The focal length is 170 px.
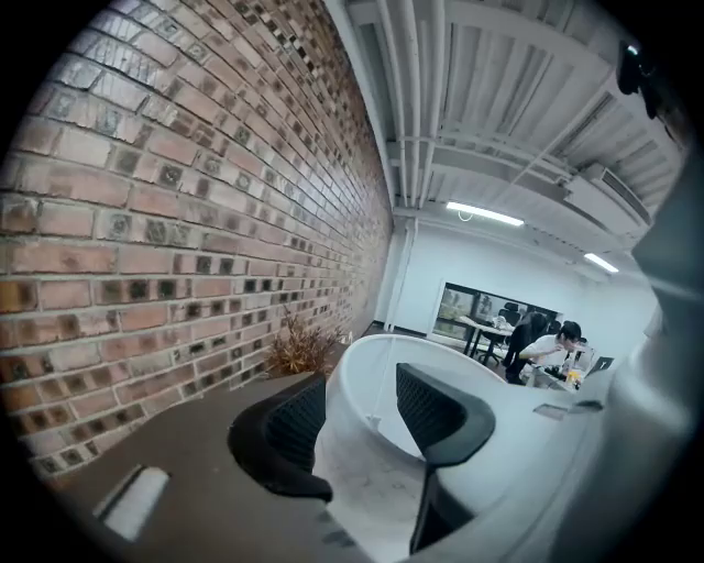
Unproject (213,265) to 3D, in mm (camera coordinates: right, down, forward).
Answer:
(-380, -46, 366)

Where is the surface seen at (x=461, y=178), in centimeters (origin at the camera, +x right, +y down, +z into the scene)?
(160.6, -159.1, 204.6)

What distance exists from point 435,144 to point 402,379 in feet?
6.979

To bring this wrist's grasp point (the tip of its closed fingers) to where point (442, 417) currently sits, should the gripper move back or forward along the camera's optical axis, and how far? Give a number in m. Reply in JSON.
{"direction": "back", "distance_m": 0.053}

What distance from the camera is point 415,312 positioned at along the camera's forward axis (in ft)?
10.951

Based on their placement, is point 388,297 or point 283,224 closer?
point 283,224

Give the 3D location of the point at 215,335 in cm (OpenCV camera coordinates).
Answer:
(-42.0, 15.9, 39.7)

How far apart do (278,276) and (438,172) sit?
2.729 meters

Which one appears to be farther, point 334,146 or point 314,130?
point 334,146

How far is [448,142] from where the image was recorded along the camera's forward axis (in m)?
1.485

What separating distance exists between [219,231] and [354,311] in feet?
5.482

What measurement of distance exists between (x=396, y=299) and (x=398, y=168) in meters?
2.366

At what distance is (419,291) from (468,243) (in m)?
1.463

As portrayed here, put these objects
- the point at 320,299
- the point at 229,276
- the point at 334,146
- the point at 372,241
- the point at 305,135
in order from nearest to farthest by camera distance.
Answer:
the point at 229,276, the point at 305,135, the point at 334,146, the point at 320,299, the point at 372,241

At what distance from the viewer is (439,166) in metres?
1.683

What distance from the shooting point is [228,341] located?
0.447 m

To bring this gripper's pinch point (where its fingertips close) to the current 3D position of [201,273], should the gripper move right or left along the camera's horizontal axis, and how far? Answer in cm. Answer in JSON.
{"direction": "left", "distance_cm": 40.1}

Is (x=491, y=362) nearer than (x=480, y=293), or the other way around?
(x=491, y=362)

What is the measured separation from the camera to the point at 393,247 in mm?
3429

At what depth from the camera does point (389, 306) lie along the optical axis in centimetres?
338.1

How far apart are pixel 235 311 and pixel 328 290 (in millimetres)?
675

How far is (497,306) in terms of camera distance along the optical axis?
3023 mm

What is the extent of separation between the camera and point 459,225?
2618 mm

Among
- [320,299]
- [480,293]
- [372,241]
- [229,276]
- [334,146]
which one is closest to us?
[229,276]

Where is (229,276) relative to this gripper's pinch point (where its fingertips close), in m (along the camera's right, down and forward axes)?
(-0.378, -0.072, 0.310)

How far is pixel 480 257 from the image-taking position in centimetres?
301.0

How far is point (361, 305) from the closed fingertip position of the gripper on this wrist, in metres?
2.053
